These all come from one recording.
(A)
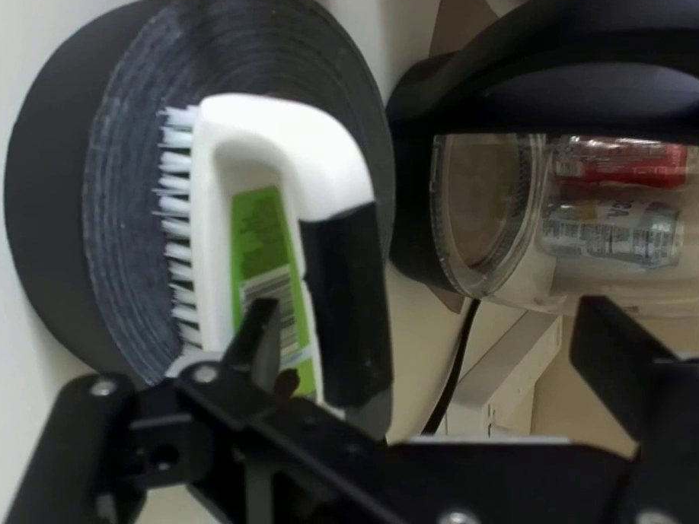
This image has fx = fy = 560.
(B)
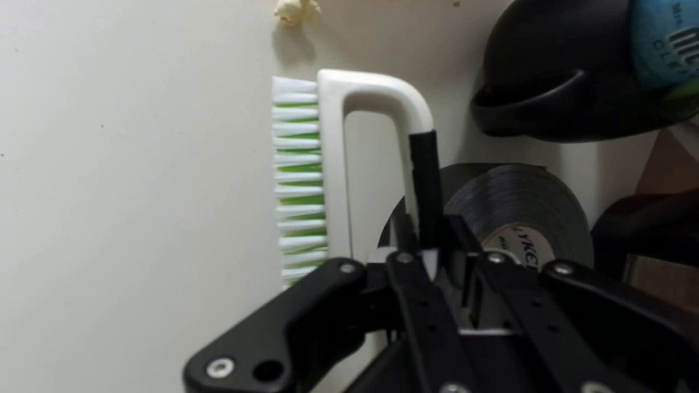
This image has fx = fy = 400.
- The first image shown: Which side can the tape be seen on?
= left
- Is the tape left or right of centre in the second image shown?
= right
